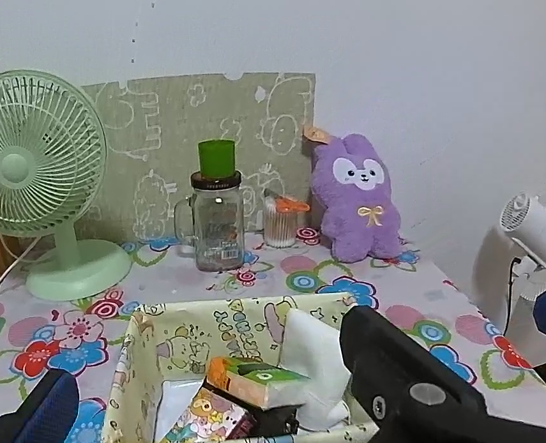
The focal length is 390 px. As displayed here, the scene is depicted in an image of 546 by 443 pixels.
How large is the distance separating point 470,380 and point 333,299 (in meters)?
0.19

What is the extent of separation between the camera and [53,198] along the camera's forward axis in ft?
1.35

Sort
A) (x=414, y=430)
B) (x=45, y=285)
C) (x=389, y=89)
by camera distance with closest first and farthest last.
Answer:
(x=414, y=430), (x=45, y=285), (x=389, y=89)

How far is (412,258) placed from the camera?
0.62m

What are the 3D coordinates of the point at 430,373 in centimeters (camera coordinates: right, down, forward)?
(3.3, 3.0, 7.2)

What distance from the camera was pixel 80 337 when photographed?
42.0 centimetres

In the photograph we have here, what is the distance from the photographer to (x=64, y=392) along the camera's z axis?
9.0cm

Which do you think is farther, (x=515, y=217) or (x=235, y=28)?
(x=515, y=217)

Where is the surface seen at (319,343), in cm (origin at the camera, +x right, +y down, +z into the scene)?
(3.8, 9.6, 29.9)

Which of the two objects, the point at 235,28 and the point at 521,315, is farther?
the point at 521,315

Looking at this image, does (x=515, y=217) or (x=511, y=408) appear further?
(x=515, y=217)

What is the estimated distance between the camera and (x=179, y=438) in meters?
0.26

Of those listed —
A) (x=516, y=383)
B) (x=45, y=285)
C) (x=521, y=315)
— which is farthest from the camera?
(x=521, y=315)

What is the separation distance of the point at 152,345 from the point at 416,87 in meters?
0.65

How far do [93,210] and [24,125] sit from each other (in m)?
0.30

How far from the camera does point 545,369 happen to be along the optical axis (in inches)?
46.02

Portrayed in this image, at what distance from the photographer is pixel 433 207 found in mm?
790

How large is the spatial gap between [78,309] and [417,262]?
52.2 centimetres

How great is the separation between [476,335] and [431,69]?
0.50 m

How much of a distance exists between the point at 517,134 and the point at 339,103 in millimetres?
463

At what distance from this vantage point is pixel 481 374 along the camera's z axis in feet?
1.21

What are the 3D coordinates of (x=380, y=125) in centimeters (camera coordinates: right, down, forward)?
(20.3, -18.1, 70.2)

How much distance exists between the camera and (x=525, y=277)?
2.354 ft
